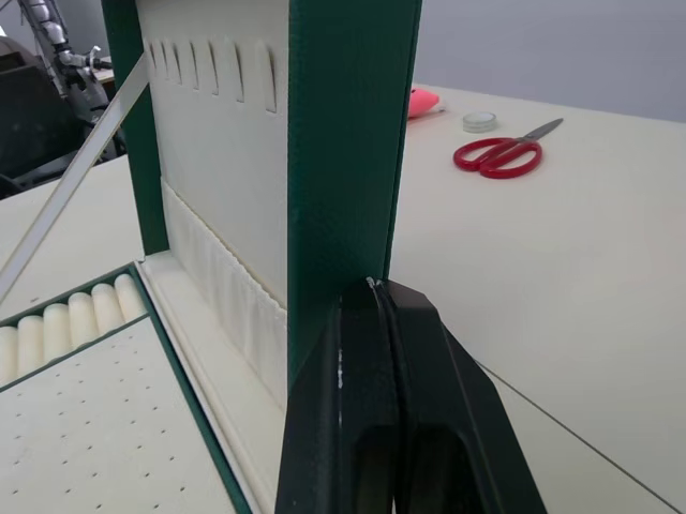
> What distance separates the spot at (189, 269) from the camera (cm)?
About 22.0 centimetres.
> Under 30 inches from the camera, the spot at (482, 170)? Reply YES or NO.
YES.
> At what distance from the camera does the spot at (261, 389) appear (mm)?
About 157 millimetres.
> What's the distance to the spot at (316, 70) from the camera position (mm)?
About 71 millimetres.
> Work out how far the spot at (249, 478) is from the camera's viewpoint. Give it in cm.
About 13.2 centimetres.
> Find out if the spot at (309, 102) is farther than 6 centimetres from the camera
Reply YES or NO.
YES.
